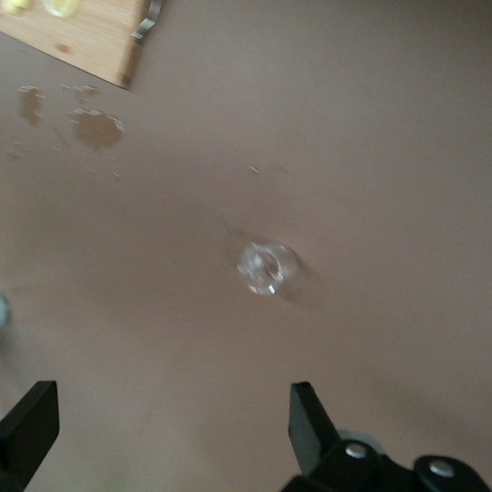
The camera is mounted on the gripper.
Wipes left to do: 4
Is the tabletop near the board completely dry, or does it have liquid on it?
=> Liquid on it
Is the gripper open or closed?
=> Open
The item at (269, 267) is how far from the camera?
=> Roughly 0.47 meters from the viewpoint.
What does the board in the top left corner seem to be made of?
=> It seems to be made of wood.
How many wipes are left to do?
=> 4 wipes
